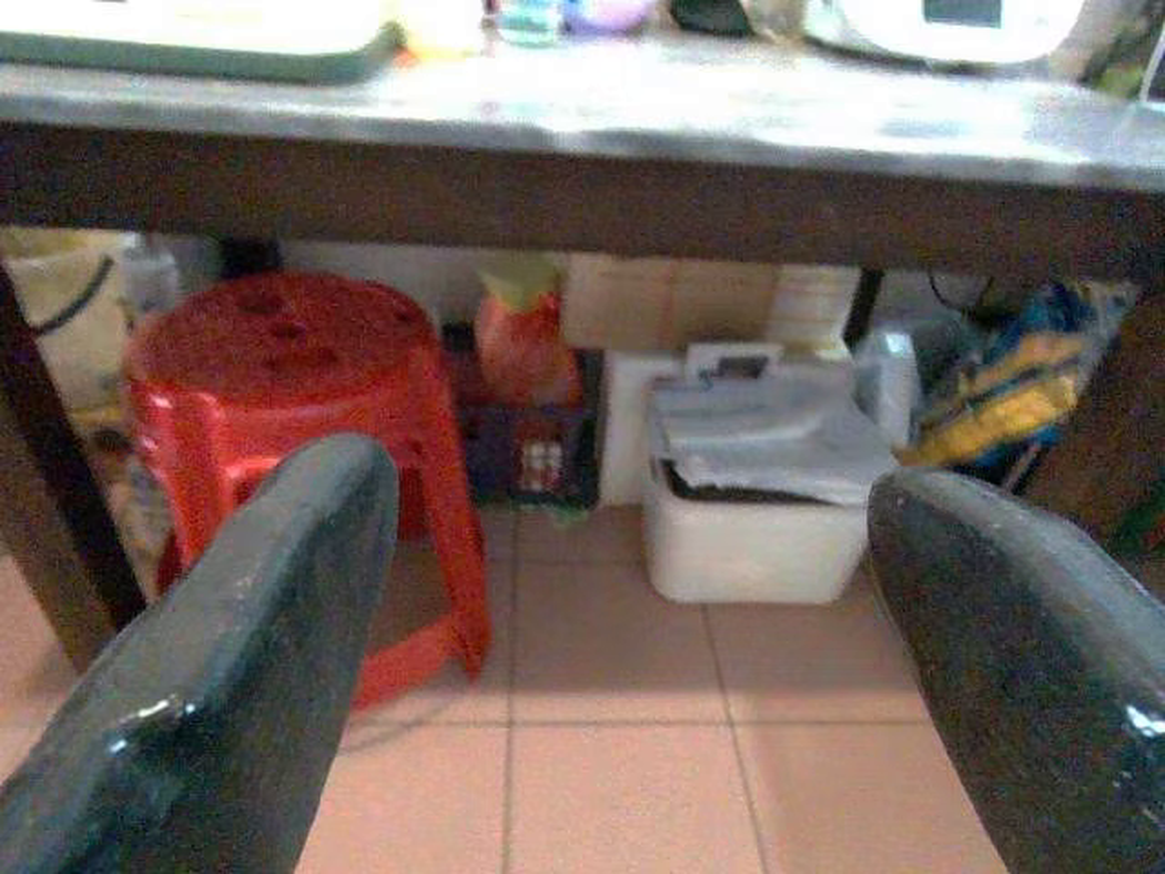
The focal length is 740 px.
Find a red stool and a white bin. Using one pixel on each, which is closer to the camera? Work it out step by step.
Red stool: at (273, 363), depth: about 70.4 cm
White bin: at (714, 550), depth: about 101.3 cm
Depths: 70.4 < 101.3
Closer: red stool
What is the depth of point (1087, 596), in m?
0.067
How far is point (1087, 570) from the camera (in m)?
0.070
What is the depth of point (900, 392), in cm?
109.7
